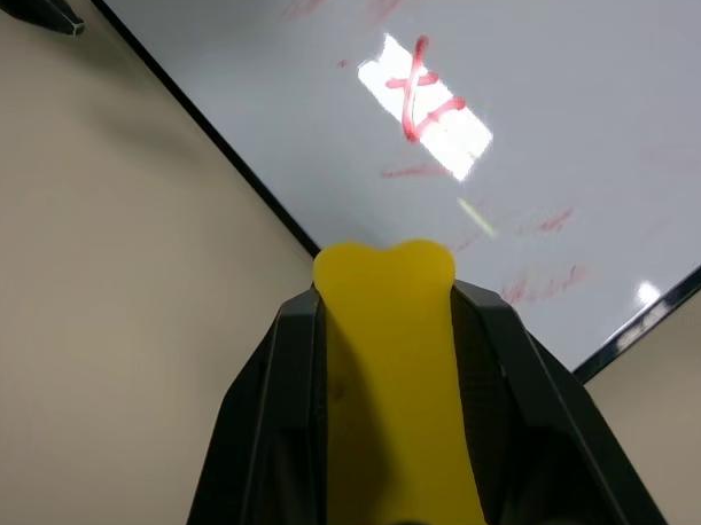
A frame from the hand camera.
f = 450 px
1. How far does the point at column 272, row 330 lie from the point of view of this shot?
Around 3.2 inches
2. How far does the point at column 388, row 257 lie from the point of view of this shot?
Around 3.8 inches
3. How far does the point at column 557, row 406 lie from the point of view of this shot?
Around 2.5 inches
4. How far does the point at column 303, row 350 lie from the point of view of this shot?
Around 2.8 inches
